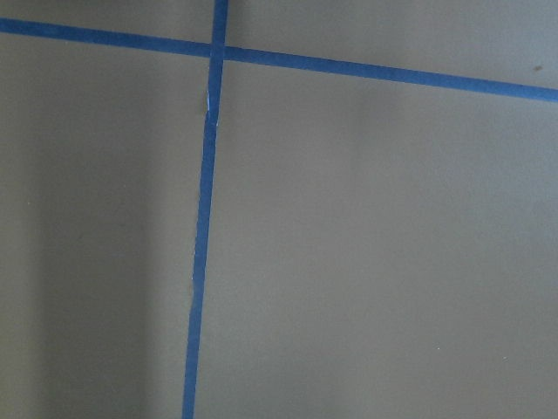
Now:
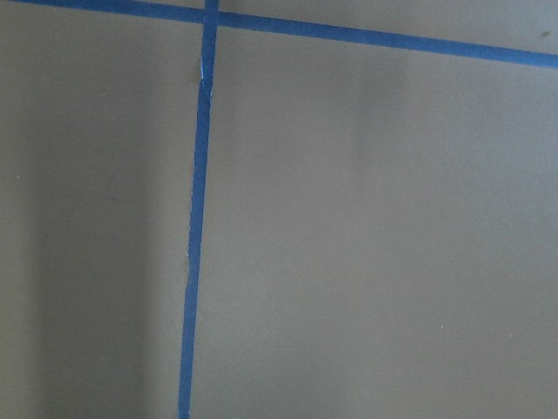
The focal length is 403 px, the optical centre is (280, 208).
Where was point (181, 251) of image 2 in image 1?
[186, 275]
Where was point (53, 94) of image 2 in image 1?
[64, 124]
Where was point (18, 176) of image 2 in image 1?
[29, 203]
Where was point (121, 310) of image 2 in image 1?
[127, 332]
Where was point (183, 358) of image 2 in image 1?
[187, 379]
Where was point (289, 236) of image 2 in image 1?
[291, 260]
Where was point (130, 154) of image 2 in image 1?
[138, 182]
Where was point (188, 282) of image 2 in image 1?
[193, 305]
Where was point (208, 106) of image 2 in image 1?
[214, 136]
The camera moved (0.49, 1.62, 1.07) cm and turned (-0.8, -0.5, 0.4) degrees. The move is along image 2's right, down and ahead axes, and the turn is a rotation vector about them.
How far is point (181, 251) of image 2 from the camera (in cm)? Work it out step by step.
In image 1: (186, 275)
Lens distortion: small
With the camera's turn undone = (186, 275) rotated by (0.8, 0.5, -0.4) degrees = (190, 270)
Parallax in y = 270 − 251 = 19 px
Pixels from centre = 270 − 208 = 62 px
Depth = (focal length × move down − pixels from centre × move ahead) ÷ parallax = (403 × 1.62 − 62 × 1.07) ÷ 19 = (652.86 − 66.34) ÷ 19 = 586.52 ÷ 19 = 30.9 cm
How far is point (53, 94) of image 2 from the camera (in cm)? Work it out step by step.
In image 1: (64, 124)
Lens distortion: small
With the camera's turn undone = (64, 124) rotated by (0.8, 0.5, -0.4) degrees = (67, 120)
Parallax in y = 120 − 94 = 26 px
Pixels from centre = 120 − 208 = -88 px
Depth = (focal length × move down − pixels from centre × move ahead) ÷ parallax = (403 × 1.62 − (-88) × 1.07) ÷ 26 = (652.86 − (-94.16)) ÷ 26 = 747.02 ÷ 26 = 28.7 cm
